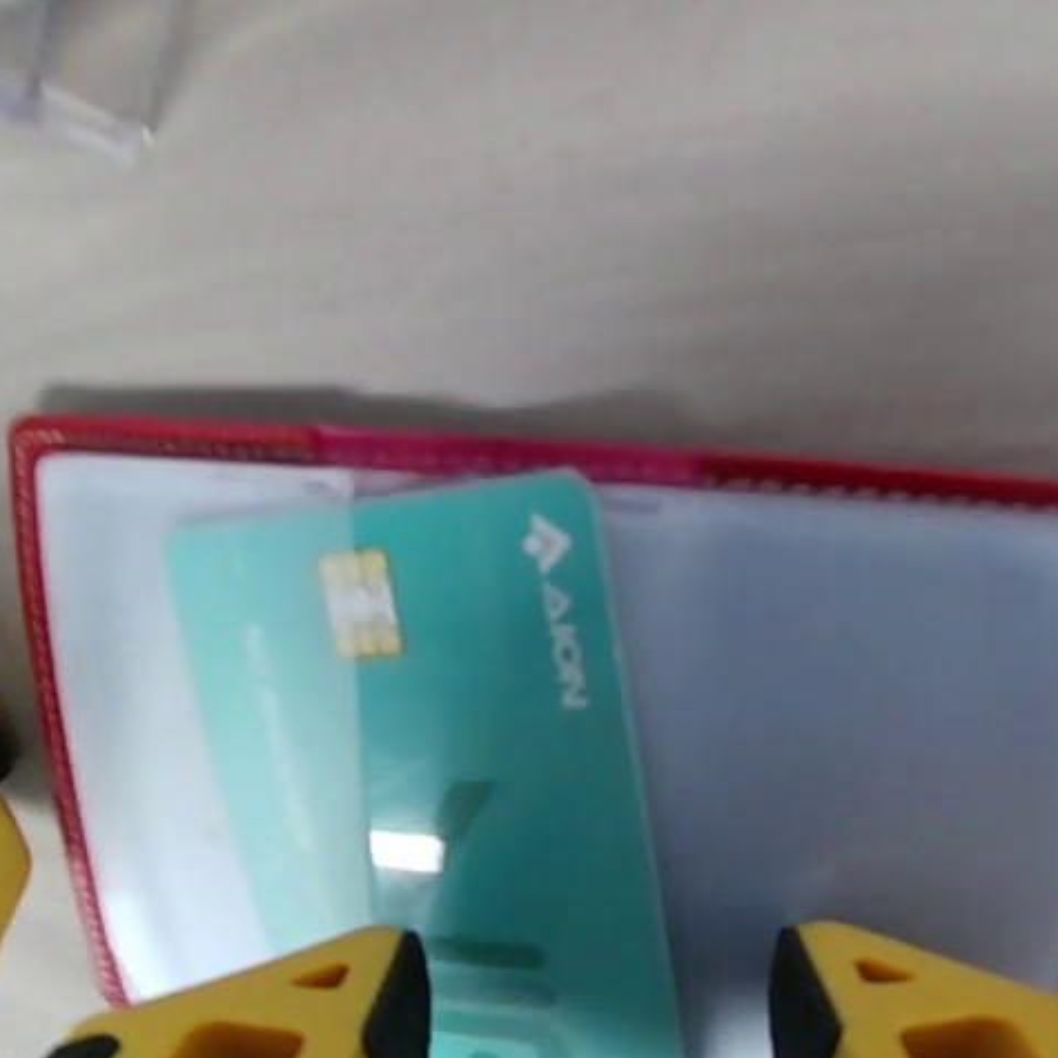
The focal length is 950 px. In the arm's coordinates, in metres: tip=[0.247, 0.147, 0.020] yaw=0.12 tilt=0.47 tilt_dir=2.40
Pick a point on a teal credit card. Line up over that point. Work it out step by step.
Teal credit card: at (466, 780)
Spot straight below the gripper: (643, 962)
Error right in the picture ≈ -0.019 m
Error up in the picture ≈ 0.020 m
Picture right, in the arm's axes = (cos(yaw), sin(yaw)) = (cos(0.12), sin(0.12)) = (0.993, 0.120)
Picture up, in the arm's axes = (-sin(yaw), cos(yaw)) = (-0.120, 0.993)
Move = error right · picture right + error up · picture up = -0.019 · (0.993, 0.120) + 0.020 · (-0.120, 0.993) = (-0.021, 0.018) m
New position = tip + move = (0.247, 0.147) + (-0.021, 0.018) = (0.226, 0.165) m
Length of the move = √((-0.021)² + 0.018²) = 0.028 m
Lined up already (within 0.02 m)? 0.028 ≥ 0.02, so no
